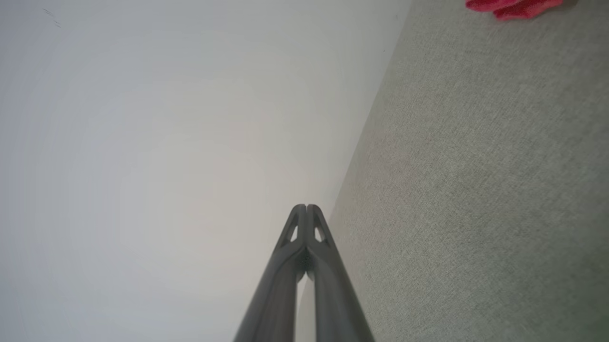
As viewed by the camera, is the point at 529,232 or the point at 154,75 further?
the point at 154,75

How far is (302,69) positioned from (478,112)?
336mm

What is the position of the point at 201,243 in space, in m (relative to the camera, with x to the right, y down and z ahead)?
(-0.246, 0.177, 0.562)

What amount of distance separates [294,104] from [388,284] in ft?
1.145

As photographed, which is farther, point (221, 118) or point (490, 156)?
point (221, 118)

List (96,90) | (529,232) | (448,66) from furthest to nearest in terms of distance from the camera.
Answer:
1. (96,90)
2. (448,66)
3. (529,232)

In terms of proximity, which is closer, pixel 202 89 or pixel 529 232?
pixel 529 232

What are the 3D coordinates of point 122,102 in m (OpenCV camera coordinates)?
(-0.336, -0.126, 0.427)

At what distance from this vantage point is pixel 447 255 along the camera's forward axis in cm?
17.6

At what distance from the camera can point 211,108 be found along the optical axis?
0.448m

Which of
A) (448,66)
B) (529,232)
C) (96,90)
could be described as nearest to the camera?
(529,232)

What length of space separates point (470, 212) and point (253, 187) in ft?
1.409

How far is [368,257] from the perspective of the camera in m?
0.294

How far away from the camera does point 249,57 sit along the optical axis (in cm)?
42.3

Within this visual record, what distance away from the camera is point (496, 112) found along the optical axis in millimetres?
155

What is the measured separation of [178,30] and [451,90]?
43.2 cm

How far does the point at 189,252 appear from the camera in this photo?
0.565 meters

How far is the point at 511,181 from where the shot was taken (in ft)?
0.452

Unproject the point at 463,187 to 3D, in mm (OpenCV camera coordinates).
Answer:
(118, 13, 172)

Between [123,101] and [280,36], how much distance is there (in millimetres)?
315

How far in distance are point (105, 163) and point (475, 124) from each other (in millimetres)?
609

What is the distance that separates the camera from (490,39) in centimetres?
16.7

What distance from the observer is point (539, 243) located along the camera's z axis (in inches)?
4.67
